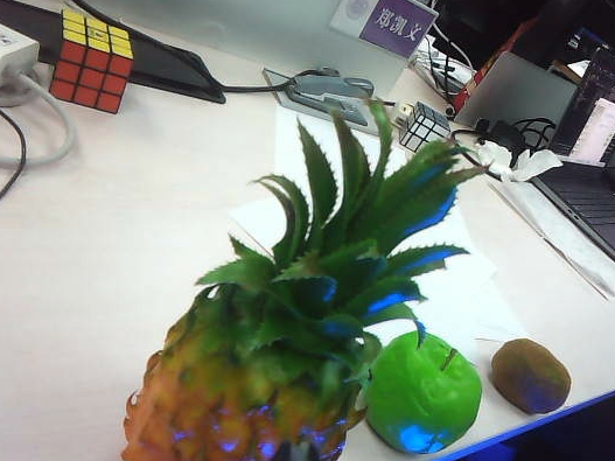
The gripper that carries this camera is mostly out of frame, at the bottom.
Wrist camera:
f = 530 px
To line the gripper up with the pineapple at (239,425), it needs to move 3.5 cm left.
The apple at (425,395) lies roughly 25.4 cm from the fingertips.
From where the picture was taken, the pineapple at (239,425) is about 20.9 cm away.
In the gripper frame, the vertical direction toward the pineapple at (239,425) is down.
